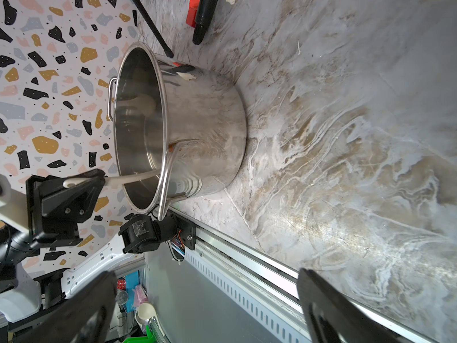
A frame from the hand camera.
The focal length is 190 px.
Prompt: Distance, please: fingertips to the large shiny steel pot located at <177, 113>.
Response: about 197 mm

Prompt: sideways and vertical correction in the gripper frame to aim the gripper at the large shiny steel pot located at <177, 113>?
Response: left: 42 mm / up: 38 mm

